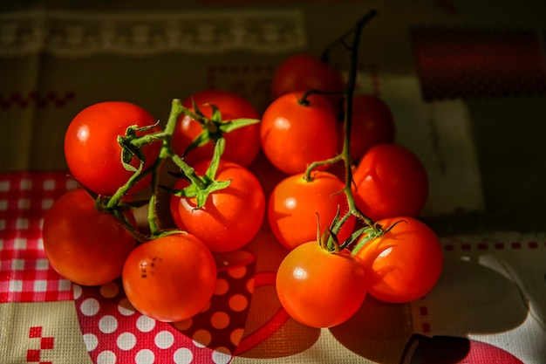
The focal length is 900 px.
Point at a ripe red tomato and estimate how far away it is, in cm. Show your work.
Location: (85, 240)
Endpoints: (53, 202), (115, 278)
Apparent size = √((115 - 53)² + (278 - 202)²) = 98 px
Actual size ≈ 4.1 cm
Distance = focal length × actual size / apparent size = 900 × 4.1 / 98 = 37.7 cm
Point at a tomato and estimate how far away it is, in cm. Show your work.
Location: (105, 147)
Endpoints: (87, 188), (125, 102)
Apparent size = √((125 - 87)² + (188 - 102)²) = 94 px
Actual size ≈ 4.0 cm
Distance = focal length × actual size / apparent size = 900 × 4.0 / 94 = 38.3 cm
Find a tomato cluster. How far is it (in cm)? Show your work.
Location: (249, 197)
Endpoints: (58, 201), (424, 201)
Apparent size = 424 - 58 = 366 px
Actual size ≈ 15.7 cm
Distance = focal length × actual size / apparent size = 900 × 15.7 / 366 = 38.6 cm
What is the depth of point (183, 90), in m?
0.466
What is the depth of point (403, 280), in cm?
37.9
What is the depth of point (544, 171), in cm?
45.3
